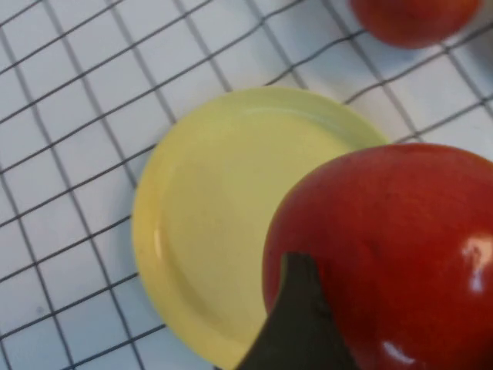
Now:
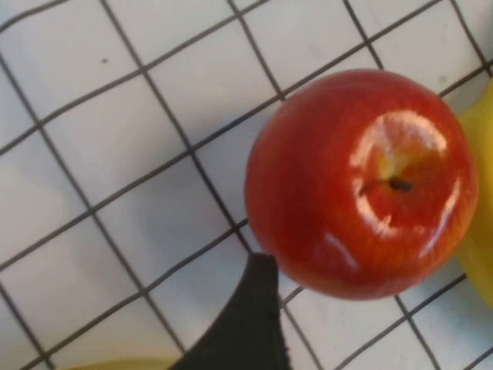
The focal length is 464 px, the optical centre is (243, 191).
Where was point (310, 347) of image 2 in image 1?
[410, 115]
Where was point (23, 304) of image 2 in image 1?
[229, 75]
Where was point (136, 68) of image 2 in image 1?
out of view
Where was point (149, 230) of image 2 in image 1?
[306, 36]
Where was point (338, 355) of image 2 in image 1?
[431, 123]
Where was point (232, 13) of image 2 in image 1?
out of view
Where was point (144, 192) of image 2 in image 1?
[305, 13]
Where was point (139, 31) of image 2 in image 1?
out of view
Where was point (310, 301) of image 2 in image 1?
[413, 84]
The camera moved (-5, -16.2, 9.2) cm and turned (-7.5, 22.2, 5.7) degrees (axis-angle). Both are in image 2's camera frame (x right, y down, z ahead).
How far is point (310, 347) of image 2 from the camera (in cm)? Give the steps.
Match in image 1: (410, 115)
Lens distortion: small
With the camera's turn undone = (410, 115) rotated by (7.5, -22.2, -5.7) degrees = (215, 49)
Shift in y = 49 - 347 = -298 px
Pixels from centre = 49 - 191 = -142 px
Depth = (focal length * move down - pixels from centre * move ahead) / shift = (464 * (-16.2) - (-142) * 9.2) / (-298) = (-7516.8 - (-1306.4)) / (-298) = -6210.4 / (-298) = 20.8 cm
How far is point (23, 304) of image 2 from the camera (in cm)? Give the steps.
Match in image 1: (229, 75)
Lens distortion: small
With the camera's turn undone = (229, 75) rotated by (7.5, -22.2, -5.7) degrees = (15, 4)
Shift in y = 4 - 304 = -300 px
Pixels from centre = 4 - 191 = -187 px
Depth = (focal length * move down - pixels from centre * move ahead) / shift = (464 * (-16.2) - (-187) * 9.2) / (-300) = (-7516.8 - (-1720.4)) / (-300) = -5796.4 / (-300) = 19.3 cm
